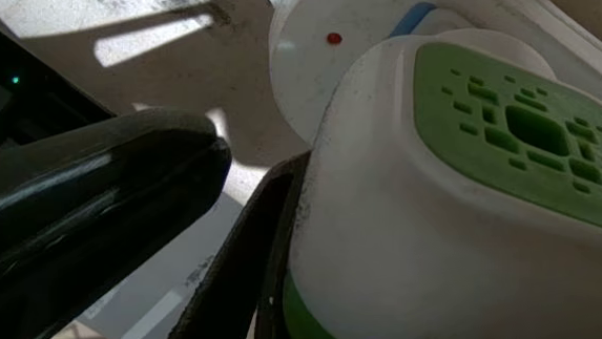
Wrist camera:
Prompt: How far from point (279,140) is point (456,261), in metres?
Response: Around 0.144 m, point to point.

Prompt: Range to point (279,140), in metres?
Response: Roughly 0.214 m.

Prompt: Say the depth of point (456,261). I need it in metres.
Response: About 0.073 m.

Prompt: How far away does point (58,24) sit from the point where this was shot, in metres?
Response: Roughly 0.211 m from the viewpoint.

